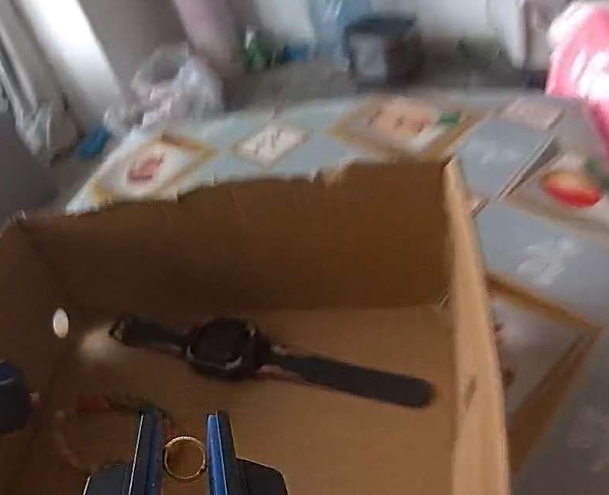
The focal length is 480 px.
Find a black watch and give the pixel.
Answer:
(234, 349)

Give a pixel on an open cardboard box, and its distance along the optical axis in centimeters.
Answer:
(257,240), 30.7 centimeters

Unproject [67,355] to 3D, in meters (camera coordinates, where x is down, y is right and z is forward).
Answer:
(0.084, -0.188, 0.343)

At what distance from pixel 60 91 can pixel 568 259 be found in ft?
6.315

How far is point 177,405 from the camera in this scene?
0.292 metres

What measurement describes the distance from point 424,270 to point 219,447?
8.93 inches

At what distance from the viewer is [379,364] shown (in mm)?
291

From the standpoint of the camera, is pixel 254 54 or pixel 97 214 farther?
pixel 254 54

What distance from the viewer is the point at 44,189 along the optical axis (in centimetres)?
151.3

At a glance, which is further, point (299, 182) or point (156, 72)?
point (156, 72)

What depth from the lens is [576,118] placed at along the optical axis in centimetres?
46.9

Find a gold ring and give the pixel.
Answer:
[185, 458]

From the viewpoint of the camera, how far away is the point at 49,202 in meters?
1.545

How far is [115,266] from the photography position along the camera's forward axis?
0.337 m

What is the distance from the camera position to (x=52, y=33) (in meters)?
1.525

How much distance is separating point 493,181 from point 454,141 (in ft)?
0.254

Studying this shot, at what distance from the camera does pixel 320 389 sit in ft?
0.936

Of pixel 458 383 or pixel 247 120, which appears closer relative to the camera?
pixel 458 383

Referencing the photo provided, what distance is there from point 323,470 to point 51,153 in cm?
187.4

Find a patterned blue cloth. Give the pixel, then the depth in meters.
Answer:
(569, 287), 0.301 meters

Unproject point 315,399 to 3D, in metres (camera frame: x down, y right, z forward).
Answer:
(0.091, 0.009, 0.281)

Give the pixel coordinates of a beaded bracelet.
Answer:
(93, 411)
